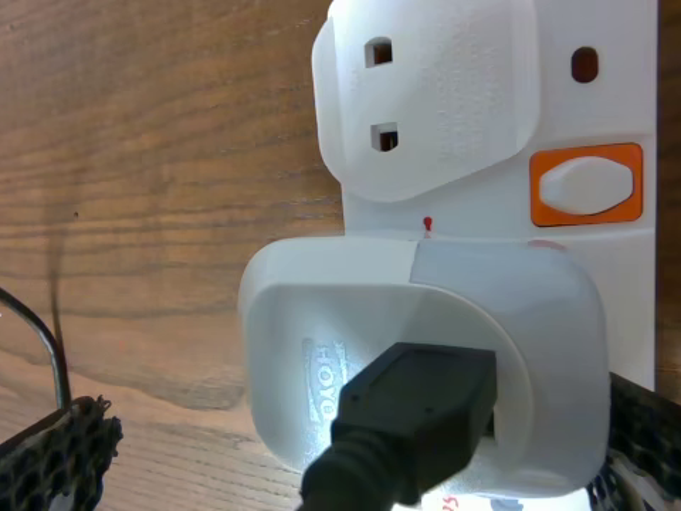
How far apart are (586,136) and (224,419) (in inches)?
5.85

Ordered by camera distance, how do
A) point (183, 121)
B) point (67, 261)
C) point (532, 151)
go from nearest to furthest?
point (532, 151) < point (183, 121) < point (67, 261)

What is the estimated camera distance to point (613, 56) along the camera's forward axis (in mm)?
90

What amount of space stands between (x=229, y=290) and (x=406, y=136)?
0.089 m

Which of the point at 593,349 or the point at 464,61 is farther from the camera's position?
the point at 464,61

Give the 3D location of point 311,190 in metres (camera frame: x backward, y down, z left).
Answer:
(-0.143, -0.020, 0.009)

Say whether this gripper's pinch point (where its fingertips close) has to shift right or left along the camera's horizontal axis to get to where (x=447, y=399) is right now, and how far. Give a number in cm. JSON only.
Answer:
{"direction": "right", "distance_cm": 1.7}

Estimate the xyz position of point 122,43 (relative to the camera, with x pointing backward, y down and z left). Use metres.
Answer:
(-0.162, -0.077, 0.079)

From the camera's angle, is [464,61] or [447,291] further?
[464,61]

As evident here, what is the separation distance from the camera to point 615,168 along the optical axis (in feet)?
0.304

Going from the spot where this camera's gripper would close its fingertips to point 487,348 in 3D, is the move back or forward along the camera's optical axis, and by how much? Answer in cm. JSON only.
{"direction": "back", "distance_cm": 2.4}

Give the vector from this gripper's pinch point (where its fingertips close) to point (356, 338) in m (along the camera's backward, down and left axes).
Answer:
(0.015, -0.020, -0.007)

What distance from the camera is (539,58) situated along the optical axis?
0.295ft

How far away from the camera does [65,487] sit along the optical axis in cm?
7.7

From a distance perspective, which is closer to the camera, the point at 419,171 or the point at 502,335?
the point at 502,335

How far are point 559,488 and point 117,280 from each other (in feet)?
0.552

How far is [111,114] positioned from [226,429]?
0.417 ft

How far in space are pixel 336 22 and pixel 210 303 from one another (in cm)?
10.4

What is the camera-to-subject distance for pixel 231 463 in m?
0.174

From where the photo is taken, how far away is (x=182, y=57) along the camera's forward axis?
0.153 metres

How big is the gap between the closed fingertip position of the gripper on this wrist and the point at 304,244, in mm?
37

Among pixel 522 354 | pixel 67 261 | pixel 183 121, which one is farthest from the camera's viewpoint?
pixel 67 261

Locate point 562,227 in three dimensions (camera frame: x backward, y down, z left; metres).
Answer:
(-0.096, -0.006, -0.045)

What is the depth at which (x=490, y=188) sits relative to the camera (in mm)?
98

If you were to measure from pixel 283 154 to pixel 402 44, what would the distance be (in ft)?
0.186

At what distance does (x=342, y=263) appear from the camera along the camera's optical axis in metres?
0.083

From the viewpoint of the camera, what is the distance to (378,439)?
0.151ft
